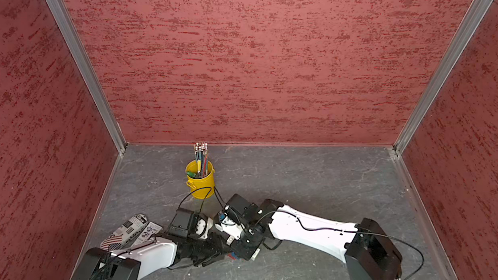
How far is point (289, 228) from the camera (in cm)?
59.6
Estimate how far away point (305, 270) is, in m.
0.90
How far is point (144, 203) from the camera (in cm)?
105.1
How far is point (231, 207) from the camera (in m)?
0.71
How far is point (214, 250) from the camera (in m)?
0.80
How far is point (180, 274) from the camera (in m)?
0.89
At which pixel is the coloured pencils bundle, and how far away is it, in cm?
(202, 155), 97.7 cm
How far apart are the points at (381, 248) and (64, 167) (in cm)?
89.5
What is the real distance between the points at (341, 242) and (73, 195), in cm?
84.2
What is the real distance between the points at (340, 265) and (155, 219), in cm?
63.4
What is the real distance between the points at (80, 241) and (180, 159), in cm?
45.3
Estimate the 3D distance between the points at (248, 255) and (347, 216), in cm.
43.6
